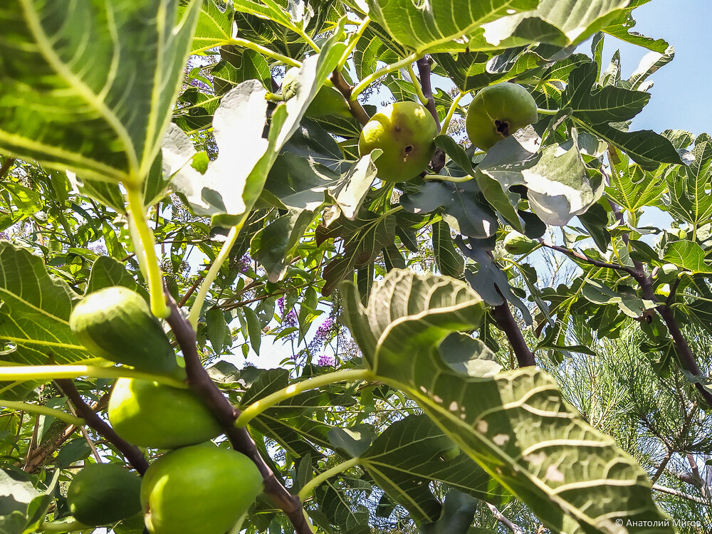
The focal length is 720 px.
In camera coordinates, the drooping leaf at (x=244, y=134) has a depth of 38.7 cm.
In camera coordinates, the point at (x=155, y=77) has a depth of 26.1 cm.
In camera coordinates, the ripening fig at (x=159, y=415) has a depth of 32.2 cm.
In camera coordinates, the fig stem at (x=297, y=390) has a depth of 33.6 cm.
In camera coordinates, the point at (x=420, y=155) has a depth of 50.3 cm.
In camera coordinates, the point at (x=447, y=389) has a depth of 32.2 cm.
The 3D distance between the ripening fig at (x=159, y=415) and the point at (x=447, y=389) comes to 12.9 cm.
